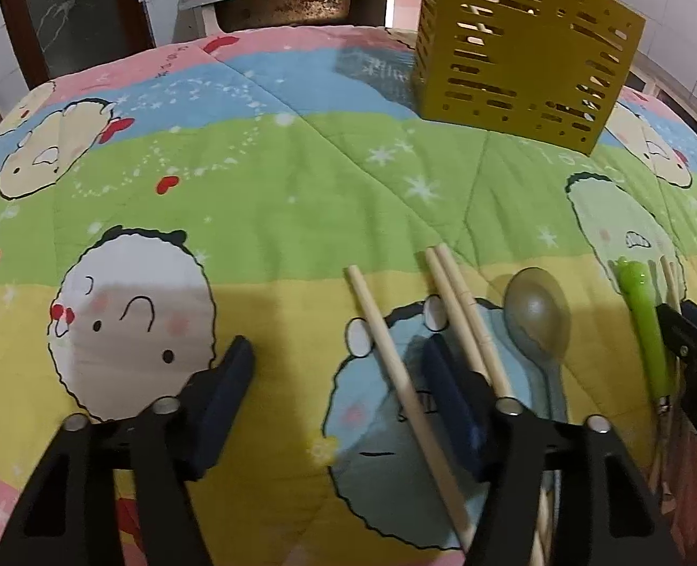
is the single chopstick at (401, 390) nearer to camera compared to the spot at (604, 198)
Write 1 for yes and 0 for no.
1
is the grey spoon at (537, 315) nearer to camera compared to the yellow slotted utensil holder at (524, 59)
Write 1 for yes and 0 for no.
1
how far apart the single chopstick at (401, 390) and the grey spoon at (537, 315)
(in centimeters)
6.8 cm
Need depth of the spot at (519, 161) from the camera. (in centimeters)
17.9 cm
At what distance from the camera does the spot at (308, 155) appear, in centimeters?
17.2 cm
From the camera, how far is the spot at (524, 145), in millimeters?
192 mm
